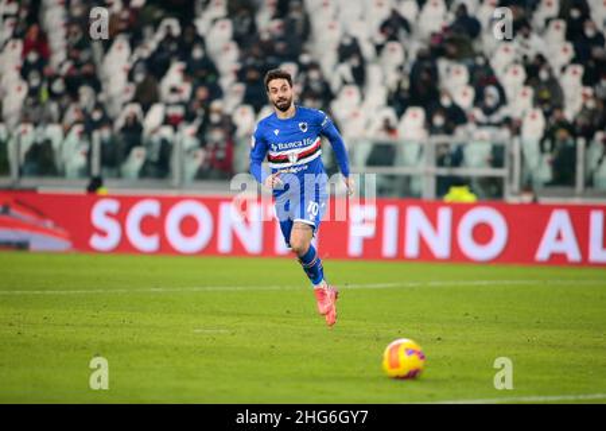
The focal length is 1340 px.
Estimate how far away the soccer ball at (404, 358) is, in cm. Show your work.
Opposite edges: (382, 358), (426, 358)
Real size ≈ 32.3 cm
Size in the image = 426 − 382 = 44 px
Distance = focal length × real size ÷ size in the image = 1340 × 32.3 ÷ 44 = 983.7 cm
